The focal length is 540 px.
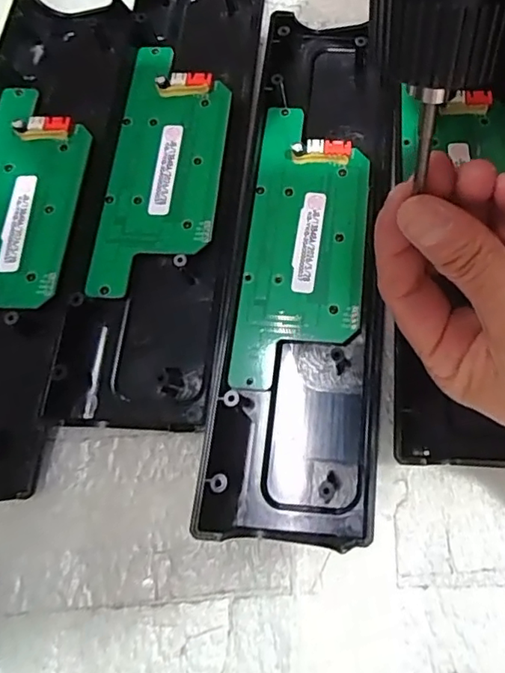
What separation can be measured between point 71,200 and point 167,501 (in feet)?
0.48

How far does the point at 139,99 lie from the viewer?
0.908 feet

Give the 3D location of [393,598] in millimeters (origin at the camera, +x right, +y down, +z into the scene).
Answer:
(57, 97, 231)

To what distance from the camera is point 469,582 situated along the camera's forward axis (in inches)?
8.86

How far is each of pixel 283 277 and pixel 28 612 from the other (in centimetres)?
16.3

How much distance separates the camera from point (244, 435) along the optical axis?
0.783 ft

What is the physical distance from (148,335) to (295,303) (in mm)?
69

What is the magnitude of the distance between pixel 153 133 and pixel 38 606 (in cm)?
20.7

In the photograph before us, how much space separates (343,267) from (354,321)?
26 mm

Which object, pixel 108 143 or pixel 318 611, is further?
pixel 108 143

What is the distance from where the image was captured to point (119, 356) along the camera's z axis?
0.862 ft

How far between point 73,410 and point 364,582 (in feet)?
0.46

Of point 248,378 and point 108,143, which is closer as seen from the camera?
point 248,378

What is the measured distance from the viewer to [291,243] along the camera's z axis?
0.25 m

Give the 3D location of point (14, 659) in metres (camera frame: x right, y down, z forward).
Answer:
(-0.085, 0.115, 0.256)

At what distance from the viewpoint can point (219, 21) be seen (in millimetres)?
287

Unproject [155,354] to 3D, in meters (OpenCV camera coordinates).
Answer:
(-0.041, 0.003, 0.261)

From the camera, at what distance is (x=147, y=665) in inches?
9.58

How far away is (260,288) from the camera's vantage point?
248 mm

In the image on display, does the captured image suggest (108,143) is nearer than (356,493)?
No

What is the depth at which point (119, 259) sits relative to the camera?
0.866 feet
